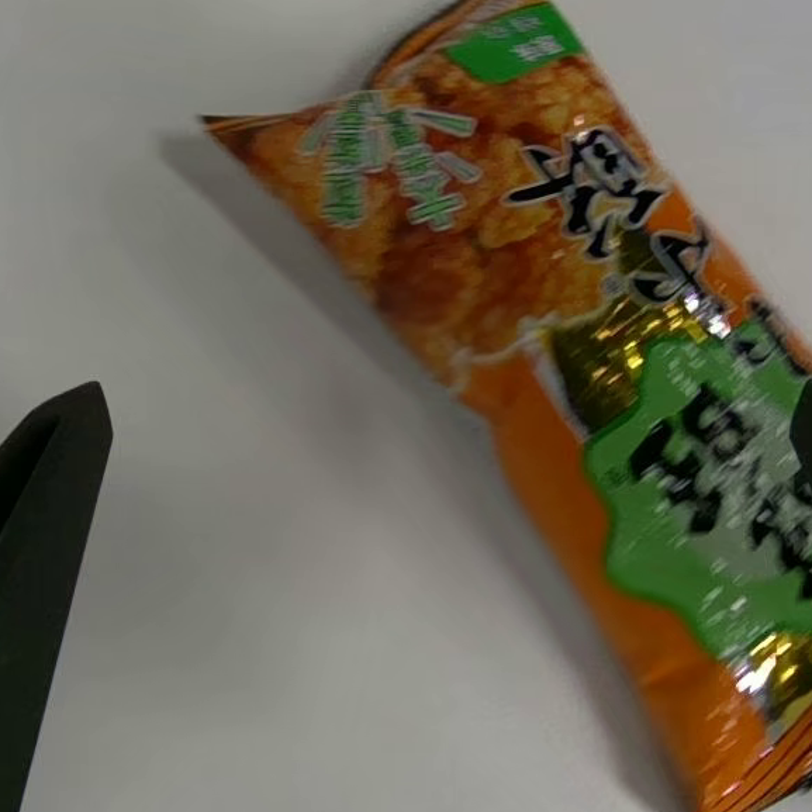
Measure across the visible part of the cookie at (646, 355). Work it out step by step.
Real span ≈ 7.2 cm
Endpoints: (497, 460), (753, 280)
Apparent span = √((753 - 497)² + (460 - 280)²) = 313 px
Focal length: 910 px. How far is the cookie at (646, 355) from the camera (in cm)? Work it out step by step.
Depth = focal length · real span / apparent span = 910 · 7.2 / 313 = 20.9 cm
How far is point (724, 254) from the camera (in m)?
0.211
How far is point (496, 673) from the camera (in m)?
0.229
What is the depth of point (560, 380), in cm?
19.9
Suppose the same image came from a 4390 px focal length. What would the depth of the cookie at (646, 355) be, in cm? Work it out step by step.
Depth = focal length · real span / apparent span = 4390 · 7.2 / 313 = 101.0 cm
